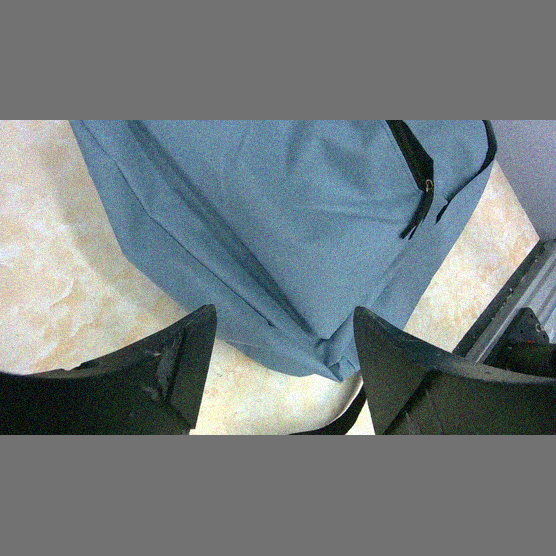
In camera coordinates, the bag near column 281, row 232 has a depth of 20 centimeters.
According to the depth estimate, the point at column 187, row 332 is 11 centimeters from the camera.
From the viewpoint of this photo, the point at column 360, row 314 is 13 centimeters away.
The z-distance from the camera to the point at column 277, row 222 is 20 centimeters.
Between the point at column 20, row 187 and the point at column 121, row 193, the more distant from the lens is the point at column 20, row 187.
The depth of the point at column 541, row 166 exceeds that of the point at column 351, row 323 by 25 centimeters.
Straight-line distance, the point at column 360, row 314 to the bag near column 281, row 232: 9 centimeters.
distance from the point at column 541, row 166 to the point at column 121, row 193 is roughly 68 centimeters
